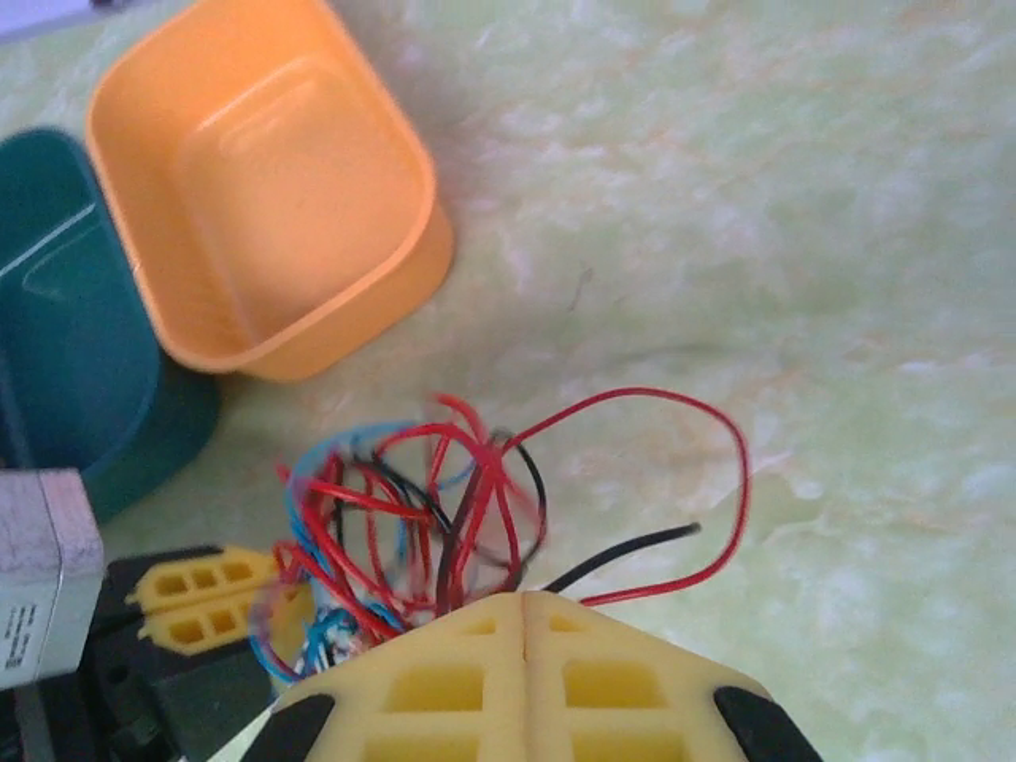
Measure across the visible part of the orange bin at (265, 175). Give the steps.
Physical span ≈ 16.3 cm
Edges: (132, 267), (392, 100)
Apparent span = sqrt((392 - 132)^2 + (267 - 100)^2) = 309 px
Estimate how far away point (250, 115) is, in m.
0.421
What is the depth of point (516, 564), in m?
0.296
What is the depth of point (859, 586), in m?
0.263
